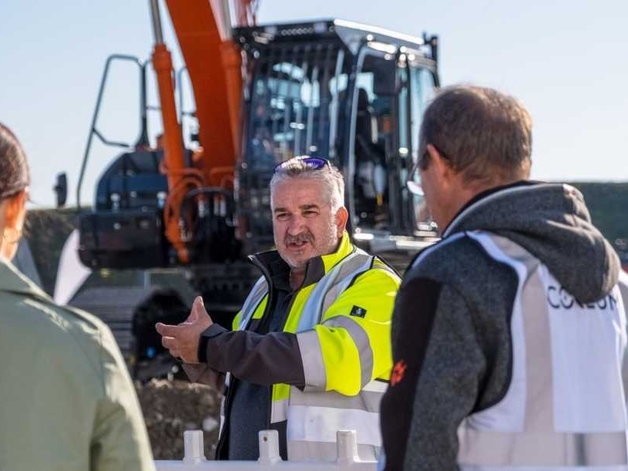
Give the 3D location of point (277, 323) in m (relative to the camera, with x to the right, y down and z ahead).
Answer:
(-0.11, 0.27, 4.19)

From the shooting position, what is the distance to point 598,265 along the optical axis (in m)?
2.70

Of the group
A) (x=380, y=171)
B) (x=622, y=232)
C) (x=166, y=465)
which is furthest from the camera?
(x=622, y=232)

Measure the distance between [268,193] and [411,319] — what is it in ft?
27.1

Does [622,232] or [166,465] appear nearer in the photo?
[166,465]

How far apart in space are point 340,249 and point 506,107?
5.22 ft

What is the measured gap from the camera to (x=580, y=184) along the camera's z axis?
4284cm

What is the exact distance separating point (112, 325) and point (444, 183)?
10945mm

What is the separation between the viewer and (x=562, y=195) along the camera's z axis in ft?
9.05

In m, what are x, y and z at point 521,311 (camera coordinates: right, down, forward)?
(0.39, 0.15, 2.61)

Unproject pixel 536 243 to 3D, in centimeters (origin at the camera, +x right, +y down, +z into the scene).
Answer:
(43, 1, 267)

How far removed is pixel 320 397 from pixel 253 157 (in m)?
7.01

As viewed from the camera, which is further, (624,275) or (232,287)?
(232,287)

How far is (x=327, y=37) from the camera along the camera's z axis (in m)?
10.8

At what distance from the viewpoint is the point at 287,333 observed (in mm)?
3804

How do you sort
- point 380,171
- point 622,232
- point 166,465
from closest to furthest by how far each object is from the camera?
point 166,465 → point 380,171 → point 622,232

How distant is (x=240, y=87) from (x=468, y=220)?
8.74 m

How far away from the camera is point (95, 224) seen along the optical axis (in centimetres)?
1204

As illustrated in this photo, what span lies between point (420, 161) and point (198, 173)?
29.4 feet

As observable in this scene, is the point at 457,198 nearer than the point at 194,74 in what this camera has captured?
Yes

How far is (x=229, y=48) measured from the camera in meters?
11.3

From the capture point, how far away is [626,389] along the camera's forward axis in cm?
288

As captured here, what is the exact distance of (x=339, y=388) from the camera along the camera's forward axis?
3847 millimetres
